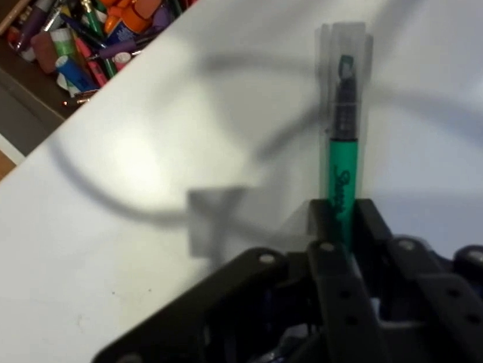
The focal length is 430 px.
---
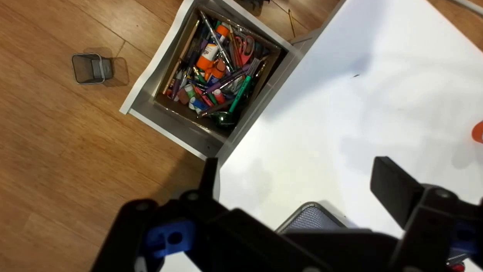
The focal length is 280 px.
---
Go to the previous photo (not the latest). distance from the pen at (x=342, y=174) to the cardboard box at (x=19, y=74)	40.2cm
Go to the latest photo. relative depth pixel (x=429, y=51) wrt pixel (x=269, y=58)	-32.3cm
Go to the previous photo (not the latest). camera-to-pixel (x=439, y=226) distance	17.6cm
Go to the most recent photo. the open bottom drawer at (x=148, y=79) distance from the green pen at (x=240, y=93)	20.5cm
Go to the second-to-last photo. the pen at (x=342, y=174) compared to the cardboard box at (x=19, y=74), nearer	the pen
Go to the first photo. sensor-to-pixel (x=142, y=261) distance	16.9cm
